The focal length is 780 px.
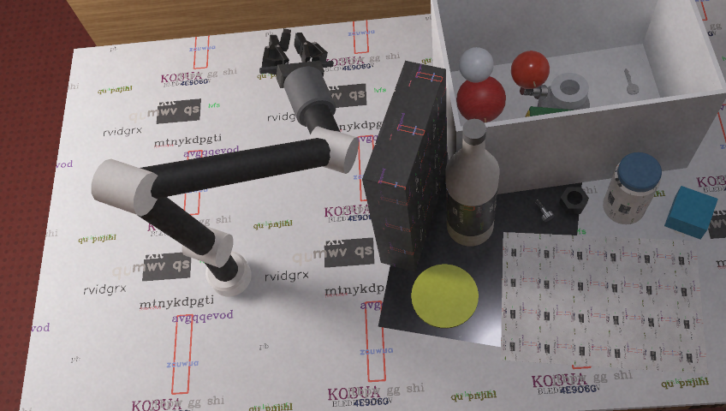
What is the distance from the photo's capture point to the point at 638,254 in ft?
4.03

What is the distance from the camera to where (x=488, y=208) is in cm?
115.4

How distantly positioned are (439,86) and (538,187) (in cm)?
33.0

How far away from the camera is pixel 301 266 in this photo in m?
1.28

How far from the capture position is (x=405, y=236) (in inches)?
44.61

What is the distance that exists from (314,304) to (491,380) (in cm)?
29.9

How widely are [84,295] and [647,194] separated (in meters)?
0.91

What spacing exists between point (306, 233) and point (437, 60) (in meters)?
0.36

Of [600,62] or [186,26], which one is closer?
[600,62]

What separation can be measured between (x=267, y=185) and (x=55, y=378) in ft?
1.51

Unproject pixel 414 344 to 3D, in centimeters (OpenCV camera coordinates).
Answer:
(7.9, 21.3, 120.3)

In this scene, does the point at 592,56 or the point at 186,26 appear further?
the point at 186,26

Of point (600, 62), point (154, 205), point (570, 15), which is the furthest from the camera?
point (600, 62)

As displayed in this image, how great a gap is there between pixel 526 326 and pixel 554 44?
503 millimetres

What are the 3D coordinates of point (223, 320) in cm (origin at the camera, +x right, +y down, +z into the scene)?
(-22.2, 18.4, 125.2)

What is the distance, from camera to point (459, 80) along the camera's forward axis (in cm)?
140.0

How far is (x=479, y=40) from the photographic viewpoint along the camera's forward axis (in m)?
1.34

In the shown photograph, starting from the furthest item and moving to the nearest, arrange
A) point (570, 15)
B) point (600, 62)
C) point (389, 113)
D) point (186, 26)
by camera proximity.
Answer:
point (186, 26)
point (600, 62)
point (570, 15)
point (389, 113)

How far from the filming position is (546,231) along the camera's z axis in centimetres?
126.1

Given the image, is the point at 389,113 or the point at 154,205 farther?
the point at 389,113

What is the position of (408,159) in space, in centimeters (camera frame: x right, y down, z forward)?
(5.9, -5.9, 101.0)

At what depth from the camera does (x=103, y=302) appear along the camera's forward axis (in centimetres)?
128.8

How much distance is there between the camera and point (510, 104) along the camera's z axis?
1.37m
